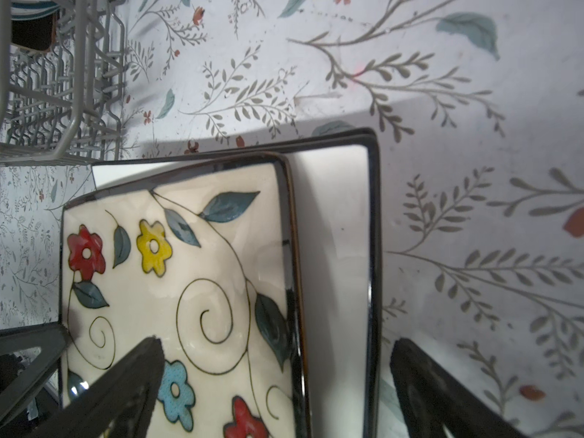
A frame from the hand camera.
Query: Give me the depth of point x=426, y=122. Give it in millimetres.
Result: 110
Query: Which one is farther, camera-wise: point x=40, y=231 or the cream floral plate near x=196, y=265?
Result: point x=40, y=231
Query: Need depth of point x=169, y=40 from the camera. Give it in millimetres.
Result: 191
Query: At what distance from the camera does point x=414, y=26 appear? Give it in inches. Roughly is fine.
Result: 4
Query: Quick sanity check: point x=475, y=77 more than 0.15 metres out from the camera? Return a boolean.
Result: false
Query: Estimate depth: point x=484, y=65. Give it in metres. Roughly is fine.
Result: 0.10
